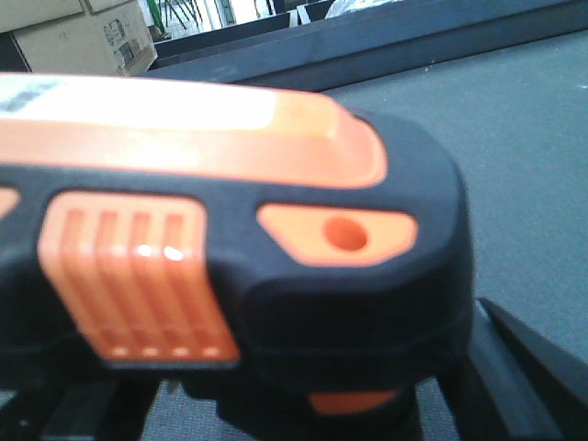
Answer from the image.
Input: Quick one: point (391, 182) nearer the lens than point (569, 97)?
Output: yes
Input: In terms of distance to the camera, which is greater: point (300, 161) or point (548, 99)?
Output: I think point (548, 99).
Input: Estimate how far from the lens point (435, 34) is. No need to be exact.
Output: Point (435, 34) sits about 60 cm away.
Input: What distance separates point (551, 158) from the camera? No need to be exact.
Output: Roughly 36 cm from the viewpoint.
Input: Report the depth value at point (571, 370). No need to be exact.
Output: Around 7 cm.
Input: Find the distance between point (569, 97) and point (551, 158). No need to be exact.
Output: Close to 12 cm.
Input: What distance separates point (548, 99) from point (300, 161)? No need to be exact.
Output: I'd say 47 cm.
